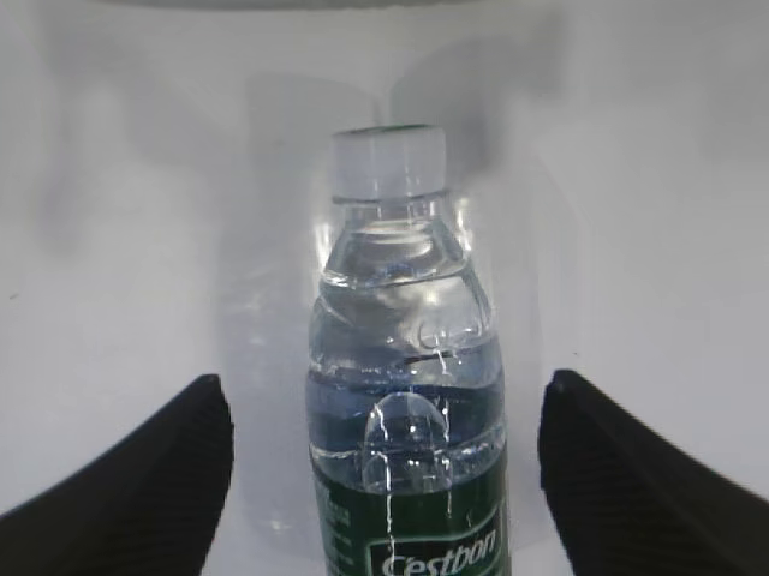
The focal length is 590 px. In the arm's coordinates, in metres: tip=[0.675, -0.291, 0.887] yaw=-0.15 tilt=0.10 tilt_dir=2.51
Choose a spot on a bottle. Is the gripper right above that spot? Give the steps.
Bottle: pixel (409, 396)
Spot straight below the gripper: (390, 315)
Offset right in the image: about 0.005 m
Offset up in the image: about -0.021 m
Image right, in the arm's axes = (cos(yaw), sin(yaw)) = (cos(-0.15), sin(-0.15)) = (0.989, -0.149)
Image up, in the arm's axes = (-sin(yaw), cos(yaw)) = (0.149, 0.989)
Move = offset right * image right + offset up * image up = 0.005 * (0.989, -0.149) + (-0.021) * (0.149, 0.989) = (0.002, -0.022) m
Goal = tip + move = (0.675, -0.291) + (0.002, -0.022) = (0.677, -0.313) m
Length of the move = sqrt(0.002^2 + (-0.022)^2) = 0.022 m
Lined up (within 0.02 m)? 0.022 >= 0.02, so no
